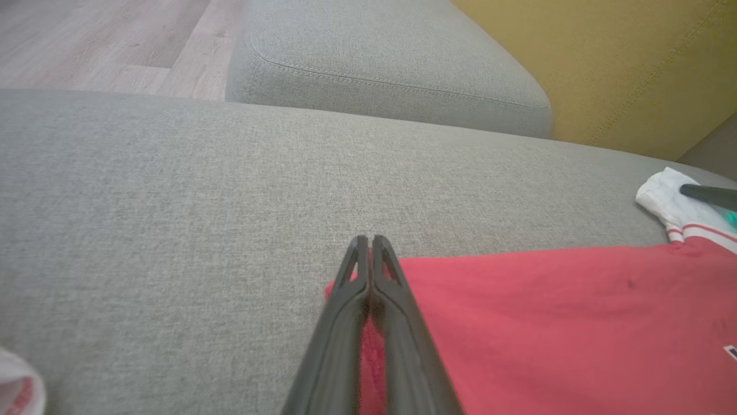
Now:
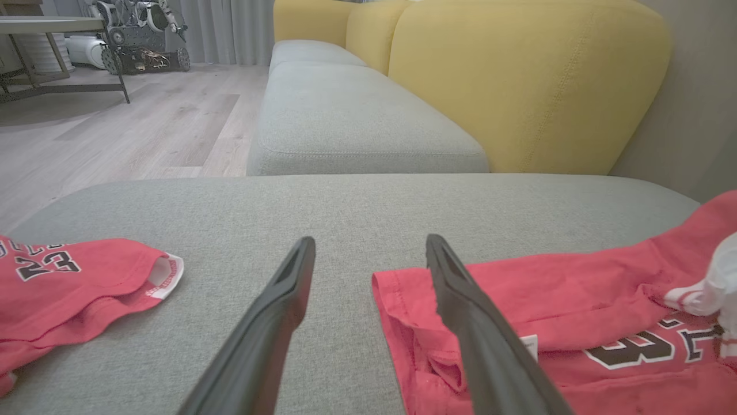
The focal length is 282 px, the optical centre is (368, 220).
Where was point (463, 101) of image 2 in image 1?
[528, 28]
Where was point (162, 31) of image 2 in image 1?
out of view
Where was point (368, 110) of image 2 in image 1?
[409, 19]
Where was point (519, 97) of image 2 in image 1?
[621, 38]
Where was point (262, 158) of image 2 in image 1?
[252, 70]
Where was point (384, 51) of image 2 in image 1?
out of view
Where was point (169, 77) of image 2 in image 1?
out of view
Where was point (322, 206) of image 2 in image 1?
[370, 192]
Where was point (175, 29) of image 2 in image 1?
out of view
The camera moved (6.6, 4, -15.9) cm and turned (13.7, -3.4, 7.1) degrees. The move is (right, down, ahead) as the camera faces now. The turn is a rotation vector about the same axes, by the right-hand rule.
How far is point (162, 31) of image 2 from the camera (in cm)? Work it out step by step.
Match in image 1: out of view, so can't triangulate
Depth ≈ 250.0 cm
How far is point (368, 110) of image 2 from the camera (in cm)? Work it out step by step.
Match in image 1: (409, 19)
Lens distortion: small
Without the rotation = (409, 19) rotated by (-13.7, 3.4, -7.1) degrees = (402, 102)
Disparity in x = 402 - 368 = 34 px
Pixels from centre = 402 - 368 = 34 px
Depth = (focal length · move right - pixels from centre · move ahead) / disparity = (282 · 6.6 - 34 · (-15.9)) / 34 = (1861.2 - (-540.6)) / 34 = 2401.8 / 34 = 70.6 cm
